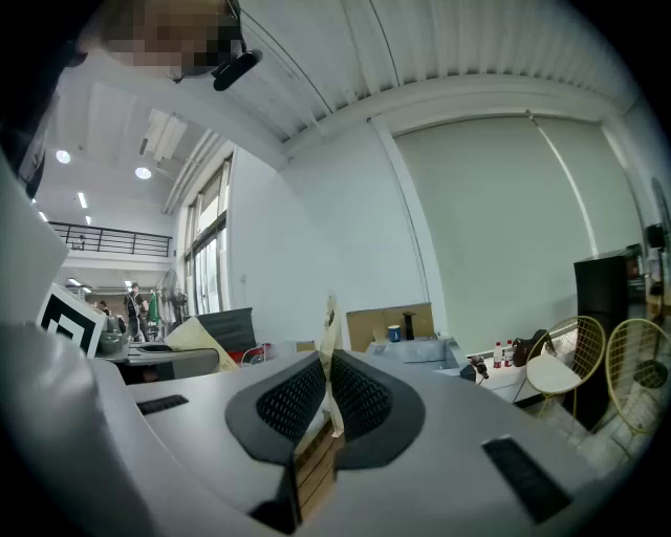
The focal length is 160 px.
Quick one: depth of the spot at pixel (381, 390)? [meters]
0.06 meters
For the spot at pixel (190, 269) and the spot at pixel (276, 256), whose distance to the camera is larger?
the spot at pixel (190, 269)
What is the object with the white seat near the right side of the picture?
It is a chair with a yellow wire back.
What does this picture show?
It shows a wide-angle view from a robot gripper in a large, white-walled workspace with desks, chairs and a few people.
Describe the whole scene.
This is a fisheye view of a bright indoor space with white walls, a high ribbed ceiling and a large window covered by pale blinds. Two dark gripper fingers stick out over a grey surface in the foreground, with desks and a railed upper level at the left and wire-backed chairs at the right. A person with a blurred face leans in at the top left, and other people are visible in the background.
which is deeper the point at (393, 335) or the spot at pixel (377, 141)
the spot at pixel (377, 141)
